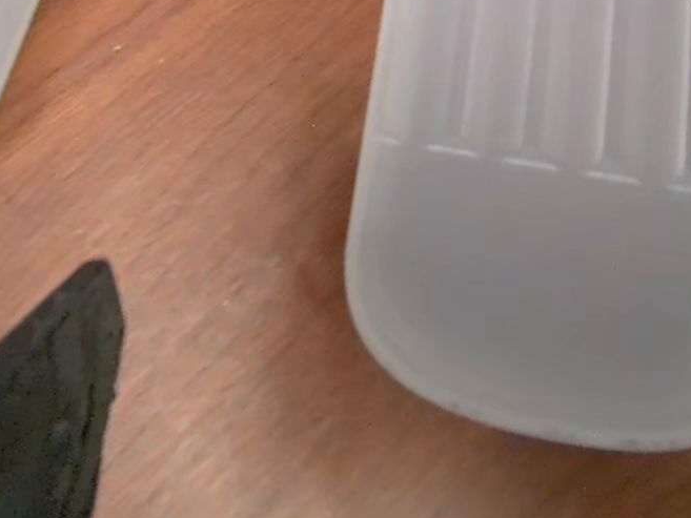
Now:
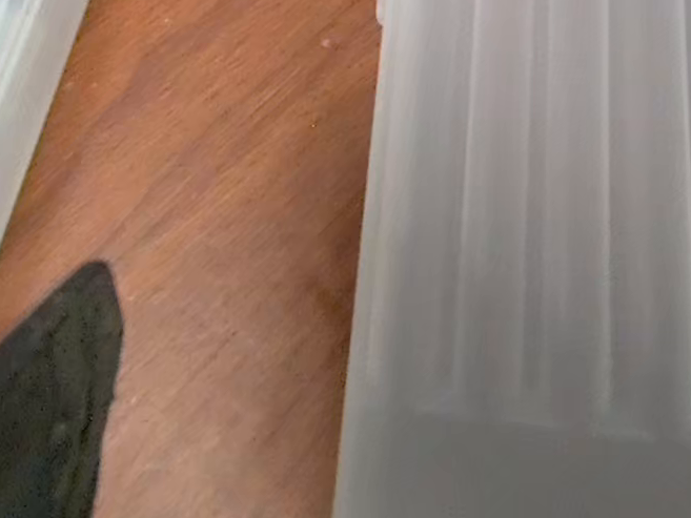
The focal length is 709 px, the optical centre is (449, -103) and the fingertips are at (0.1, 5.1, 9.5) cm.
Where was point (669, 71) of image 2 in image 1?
out of view
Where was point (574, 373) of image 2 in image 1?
[572, 126]
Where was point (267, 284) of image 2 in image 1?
[289, 56]
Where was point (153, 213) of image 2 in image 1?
out of view
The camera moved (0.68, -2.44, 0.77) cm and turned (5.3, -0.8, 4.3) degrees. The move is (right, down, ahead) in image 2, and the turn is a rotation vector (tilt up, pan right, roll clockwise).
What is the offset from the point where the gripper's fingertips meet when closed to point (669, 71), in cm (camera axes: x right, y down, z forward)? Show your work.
In image 1: out of view, so can't triangulate
Depth by eye ~ 13.4 cm
Right of the camera ~ 4.2 cm
Down from the camera ~ 3.1 cm
Offset = (right, down, depth) - fingertips = (4.2, 3.1, 13.4) - (0.1, 5.1, 9.5) = (4.1, -2.0, 3.9) cm
Between the fingers? no
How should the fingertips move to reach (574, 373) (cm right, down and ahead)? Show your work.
In image 1: (572, 126)
Lens distortion: small
With the camera's turn undone = (572, 126) rotated by (-5.3, 0.8, -4.3) degrees = (607, 191)
Parallax in y = 191 - 373 = -182 px
Pixels from centre = 191 - (-103) = 294 px
Depth = (focal length * move down - pixels from centre * move ahead) / parallax = (709 * (-2.44) - 294 * 0.77) / (-182) = (-1729.96 - 226.38) / (-182) = -1956.34 / (-182) = 10.7 cm
Right of the camera ~ 1.9 cm
Down from the camera ~ 6.7 cm
Offset = (right, down, depth) - fingertips = (1.9, 6.7, 10.7) - (0.1, 5.1, 9.5) = (1.8, 1.6, 1.2) cm
Between the fingers? no
